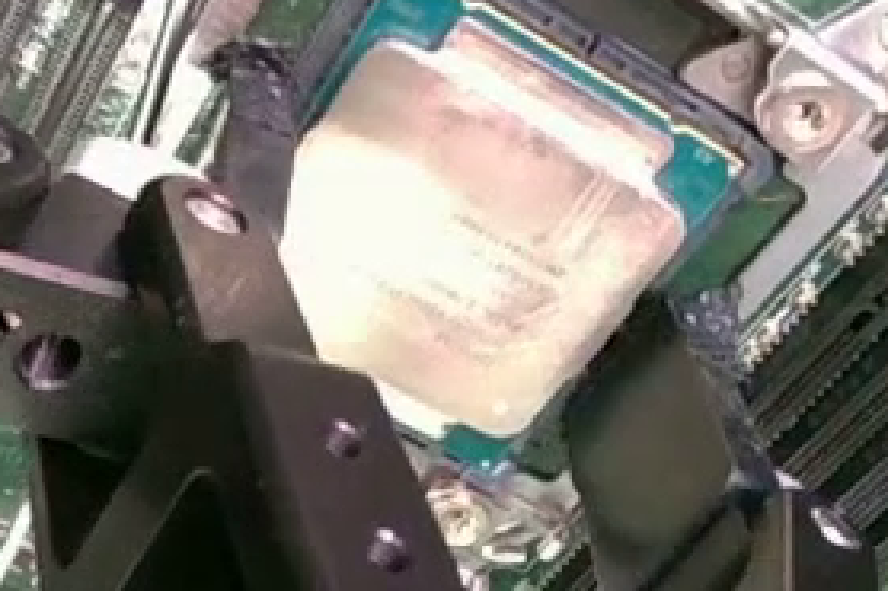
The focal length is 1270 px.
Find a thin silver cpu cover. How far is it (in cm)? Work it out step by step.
Location: (483, 222)
Opposite edges: (313, 127), (611, 331)
Apparent size = √((611 − 313)² + (331 − 127)²) = 361 px
True size ≈ 4.3 cm
Distance from the camera = focal length × true size / apparent size = 1270 × 4.3 / 361 = 15.1 cm
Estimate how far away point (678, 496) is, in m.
0.13
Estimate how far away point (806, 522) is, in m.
0.11
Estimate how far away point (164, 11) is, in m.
0.14
